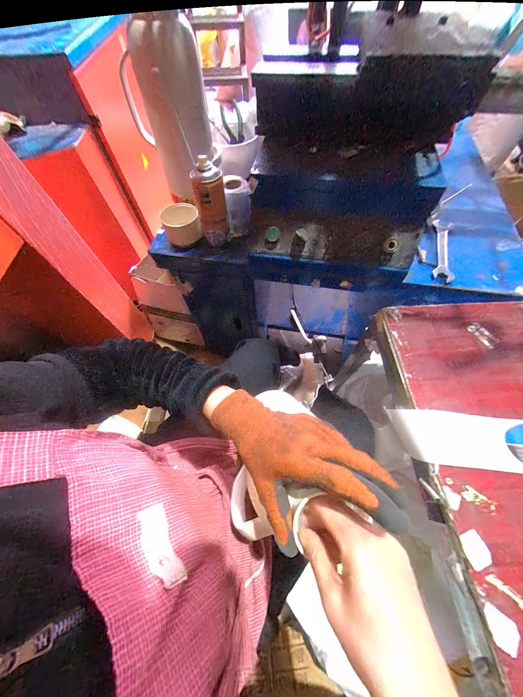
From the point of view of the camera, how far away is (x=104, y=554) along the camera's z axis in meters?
0.169

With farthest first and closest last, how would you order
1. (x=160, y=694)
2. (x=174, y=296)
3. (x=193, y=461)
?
(x=174, y=296) > (x=193, y=461) > (x=160, y=694)

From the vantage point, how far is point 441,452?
0.334 m

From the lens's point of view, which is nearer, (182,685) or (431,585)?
(182,685)

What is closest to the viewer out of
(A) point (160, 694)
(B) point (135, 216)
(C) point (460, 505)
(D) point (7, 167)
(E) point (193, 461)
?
(A) point (160, 694)

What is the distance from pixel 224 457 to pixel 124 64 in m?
0.905

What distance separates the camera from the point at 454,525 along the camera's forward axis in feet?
0.987

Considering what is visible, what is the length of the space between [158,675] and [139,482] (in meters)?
0.116

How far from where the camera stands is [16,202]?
48.5 centimetres

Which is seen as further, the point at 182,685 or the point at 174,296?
the point at 174,296

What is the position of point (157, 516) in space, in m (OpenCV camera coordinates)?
(-0.092, 0.149, 0.210)

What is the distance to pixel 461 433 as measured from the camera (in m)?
0.342

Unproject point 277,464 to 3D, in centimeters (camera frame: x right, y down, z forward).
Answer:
(1.3, 9.6, 19.6)

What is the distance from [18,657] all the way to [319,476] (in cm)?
17.3

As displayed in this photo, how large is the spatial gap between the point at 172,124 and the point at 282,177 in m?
0.378

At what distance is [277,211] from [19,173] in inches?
21.78

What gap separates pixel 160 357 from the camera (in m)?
0.297

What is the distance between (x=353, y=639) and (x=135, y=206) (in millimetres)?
1397

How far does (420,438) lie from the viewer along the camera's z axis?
1.160ft

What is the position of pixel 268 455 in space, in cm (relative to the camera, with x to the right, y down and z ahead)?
(0.6, 9.1, 20.1)

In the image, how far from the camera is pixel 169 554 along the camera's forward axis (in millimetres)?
196

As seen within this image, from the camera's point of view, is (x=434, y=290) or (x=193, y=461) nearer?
(x=193, y=461)

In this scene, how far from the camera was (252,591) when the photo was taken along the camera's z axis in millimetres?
312
